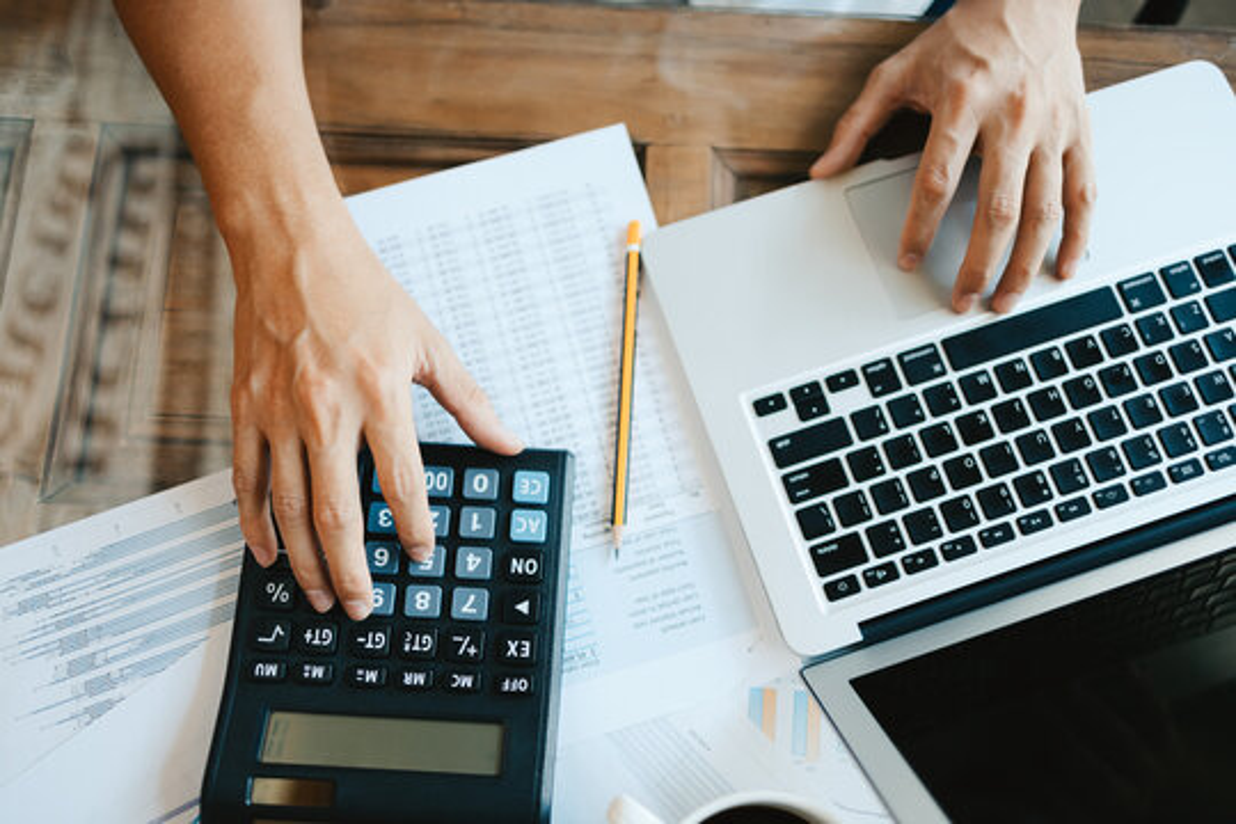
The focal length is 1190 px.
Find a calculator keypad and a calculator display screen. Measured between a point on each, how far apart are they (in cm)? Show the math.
Calculator keypad: pixel (426, 598), depth ≈ 51.7 cm
Calculator display screen: pixel (383, 742), depth ≈ 50.0 cm
Offset in the image plane ≈ 6.0 cm
Depth offset = 51.7 - 50.0 = 1.7 cm
Total distance = √(offset in the image plane² + depth offset²) = √(6.0² + 1.7²) = 6.2 cm
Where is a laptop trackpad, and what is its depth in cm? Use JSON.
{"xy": [944, 250], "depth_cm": 57.7}
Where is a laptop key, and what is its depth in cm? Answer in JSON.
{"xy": [811, 442], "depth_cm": 54.3}
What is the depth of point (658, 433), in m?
0.57
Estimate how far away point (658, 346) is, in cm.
58.5
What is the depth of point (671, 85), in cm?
61.7
